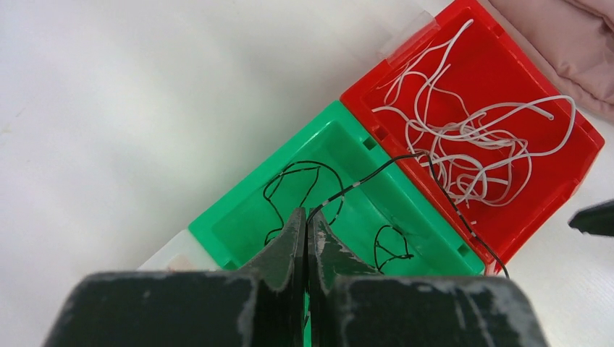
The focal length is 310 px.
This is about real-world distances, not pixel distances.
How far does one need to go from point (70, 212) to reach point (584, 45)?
47.3 cm

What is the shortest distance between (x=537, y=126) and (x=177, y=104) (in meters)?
0.28

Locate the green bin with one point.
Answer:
(239, 217)

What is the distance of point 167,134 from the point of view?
26.1cm

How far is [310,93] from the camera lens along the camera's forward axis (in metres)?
0.28

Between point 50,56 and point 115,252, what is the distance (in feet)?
0.57

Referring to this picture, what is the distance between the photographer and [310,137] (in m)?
0.19

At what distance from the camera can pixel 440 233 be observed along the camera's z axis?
0.19 metres

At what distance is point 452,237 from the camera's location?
19.4 cm

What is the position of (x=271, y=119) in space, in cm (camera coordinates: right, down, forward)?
(-3.4, -4.7, 27.0)

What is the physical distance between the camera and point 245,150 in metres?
0.27

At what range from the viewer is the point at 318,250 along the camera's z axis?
0.09 metres

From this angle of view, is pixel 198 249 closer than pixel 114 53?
Yes

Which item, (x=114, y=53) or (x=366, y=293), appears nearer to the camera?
(x=366, y=293)

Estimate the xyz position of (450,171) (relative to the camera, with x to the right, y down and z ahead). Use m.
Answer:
(0.120, -0.003, 0.270)

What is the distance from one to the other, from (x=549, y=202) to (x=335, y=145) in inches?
6.69

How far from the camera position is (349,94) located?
0.20 meters

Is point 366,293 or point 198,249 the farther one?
point 198,249
